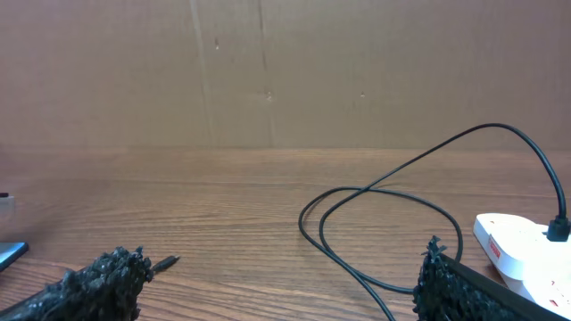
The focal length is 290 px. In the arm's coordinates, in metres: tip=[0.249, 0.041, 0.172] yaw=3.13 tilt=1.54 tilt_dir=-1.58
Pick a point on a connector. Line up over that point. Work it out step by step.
Connector: at (554, 233)
Where the gripper would land: below the picture
Error right in the picture ≈ 0.234 m
Error up in the picture ≈ 0.133 m
Picture right, in the arm's axes = (cos(yaw), sin(yaw)) = (cos(3.13), sin(3.13)) = (-1.000, 0.012)
Picture up, in the arm's axes = (-sin(yaw), cos(yaw)) = (-0.012, -1.000)
Move = error right × picture right + error up × picture up = 0.234 × (-1.000, 0.012) + 0.133 × (-0.012, -1.000) = (-0.236, -0.130) m
Goal = tip + move = (0.249, 0.041) + (-0.236, -0.130) = (0.013, -0.089) m
Distance to move = √((-0.236)² + (-0.130)²) = 0.269 m
Lined up already (within 0.02 m)? 0.269 ≥ 0.02, so no
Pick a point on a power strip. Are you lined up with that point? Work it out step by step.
Power strip: at (530, 259)
Where the gripper would land: below the picture
Error right in the picture ≈ 0.210 m
Error up in the picture ≈ 0.120 m
Picture right, in the arm's axes = (cos(yaw), sin(yaw)) = (cos(3.13), sin(3.13)) = (-1.000, 0.012)
Picture up, in the arm's axes = (-sin(yaw), cos(yaw)) = (-0.012, -1.000)
Move = error right × picture right + error up × picture up = 0.210 × (-1.000, 0.012) + 0.120 × (-0.012, -1.000) = (-0.211, -0.117) m
Goal = tip + move = (0.249, 0.041) + (-0.211, -0.117) = (0.038, -0.076) m
Distance to move = √((-0.211)² + (-0.117)²) = 0.241 m
Lined up (within 0.02 m)? 0.241 ≥ 0.02, so no
